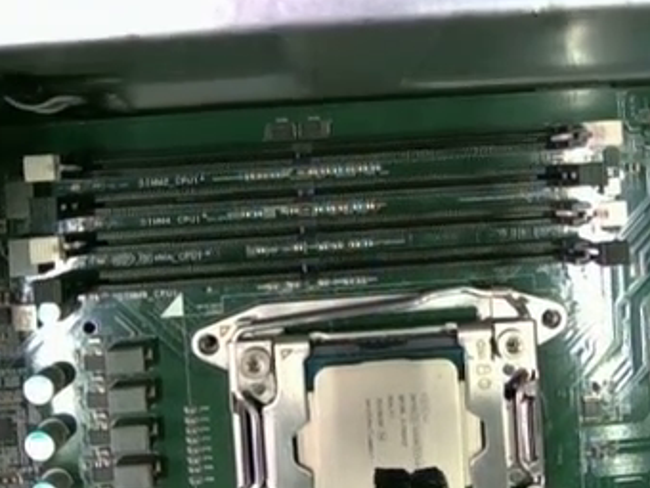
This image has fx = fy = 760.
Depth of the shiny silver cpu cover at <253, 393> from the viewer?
8.2 inches.
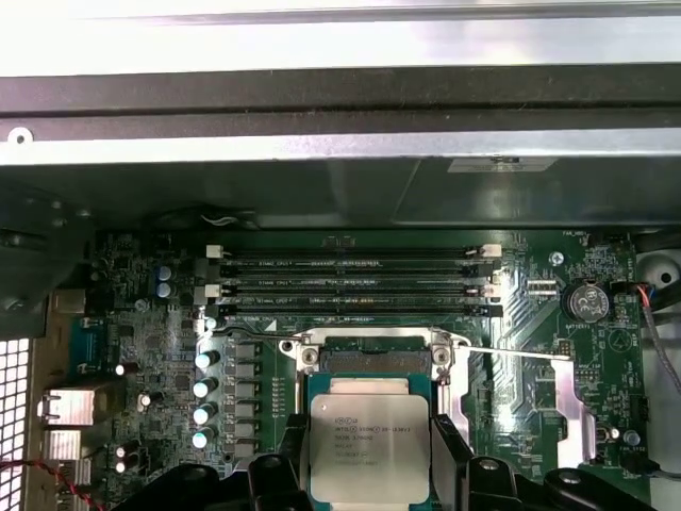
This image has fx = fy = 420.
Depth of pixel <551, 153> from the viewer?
3.3 inches.
